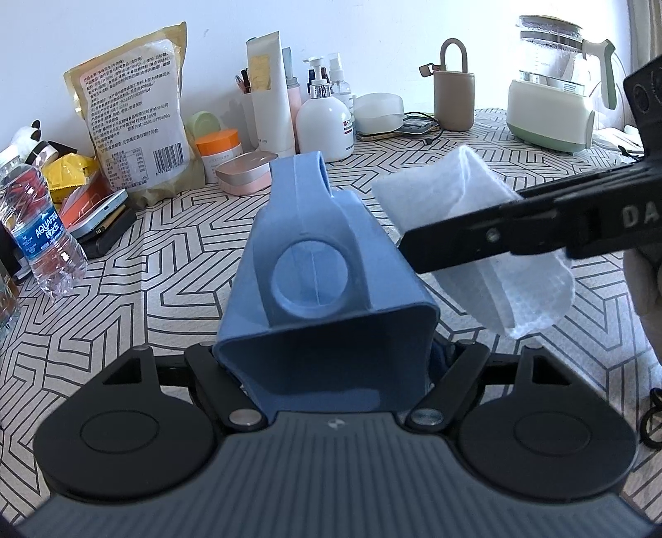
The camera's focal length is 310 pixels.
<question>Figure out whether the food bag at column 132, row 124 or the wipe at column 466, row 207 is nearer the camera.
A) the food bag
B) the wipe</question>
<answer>B</answer>
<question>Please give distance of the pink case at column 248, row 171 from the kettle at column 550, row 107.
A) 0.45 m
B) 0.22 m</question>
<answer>A</answer>
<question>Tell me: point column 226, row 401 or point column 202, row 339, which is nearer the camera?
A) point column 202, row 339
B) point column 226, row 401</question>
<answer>B</answer>
